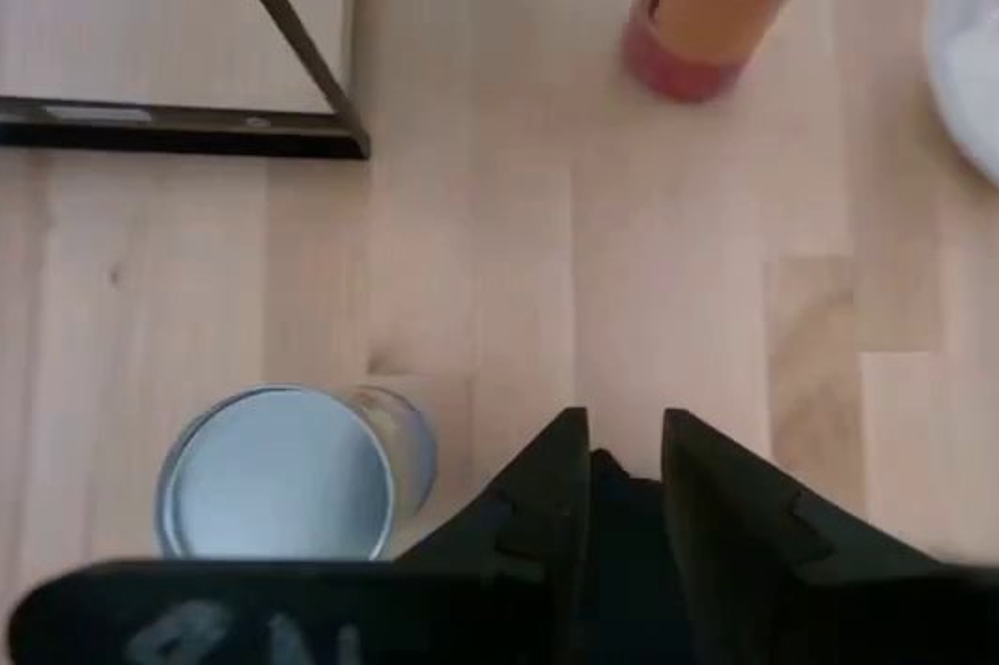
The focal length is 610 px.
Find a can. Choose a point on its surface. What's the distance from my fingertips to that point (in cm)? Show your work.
Where the fingertips would meet: pixel (627, 432), depth ≈ 10.9 cm
Can: pixel (695, 30), depth ≈ 24.6 cm
Ahead = object depth - fingertip depth = 24.6 - 10.9 = 13.7 cm
Right of the fingertips ≈ 4.1 cm
Down from the fingertips ≈ -13.9 cm
Total distance = sqrt(ahead^2 + right^2 + down^2) = sqrt(13.7^2 + 4.1^2 + (-13.9)^2) = 19.9 cm
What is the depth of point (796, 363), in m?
0.295
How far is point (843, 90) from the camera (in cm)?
31.0
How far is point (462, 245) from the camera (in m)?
0.285
